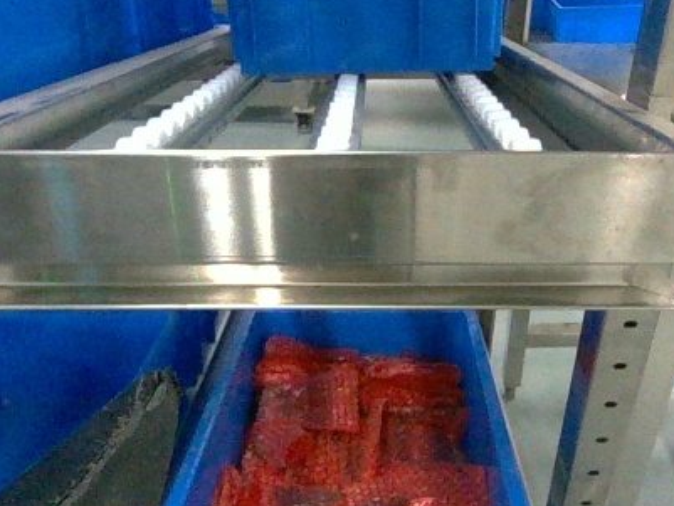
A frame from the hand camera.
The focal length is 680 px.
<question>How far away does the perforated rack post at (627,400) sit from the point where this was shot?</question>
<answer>24.8 in</answer>
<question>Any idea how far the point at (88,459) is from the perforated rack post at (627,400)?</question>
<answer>25.3 in</answer>
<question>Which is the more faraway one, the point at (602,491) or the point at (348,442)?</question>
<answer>the point at (348,442)</answer>
